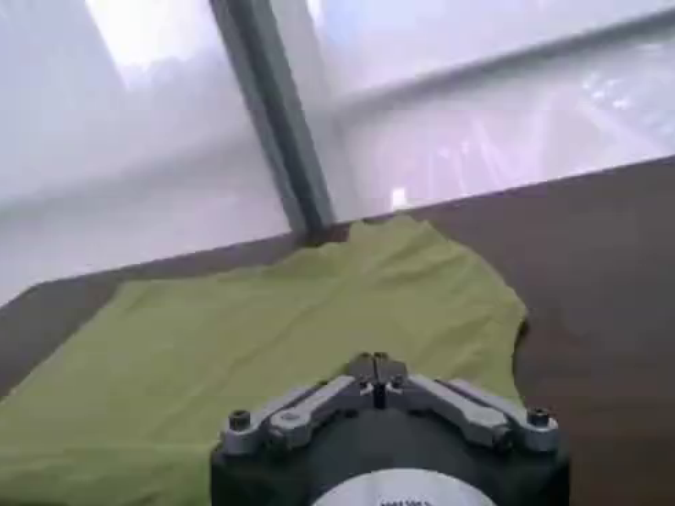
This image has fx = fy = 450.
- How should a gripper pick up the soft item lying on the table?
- Pinch an edge and lift gently
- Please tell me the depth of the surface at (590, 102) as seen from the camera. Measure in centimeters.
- 76.6 cm.
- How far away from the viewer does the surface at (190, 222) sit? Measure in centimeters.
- 99.6 cm.
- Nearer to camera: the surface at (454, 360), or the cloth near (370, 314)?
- The surface at (454, 360).
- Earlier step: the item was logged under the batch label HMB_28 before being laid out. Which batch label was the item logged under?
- HMB_28
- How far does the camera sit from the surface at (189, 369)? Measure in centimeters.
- 46.0 cm.
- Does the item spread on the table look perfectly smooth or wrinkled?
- It looks wrinkled, with soft creases across its surface.
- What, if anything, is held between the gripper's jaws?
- Nothing can be seen held in the jaws, which look closed.
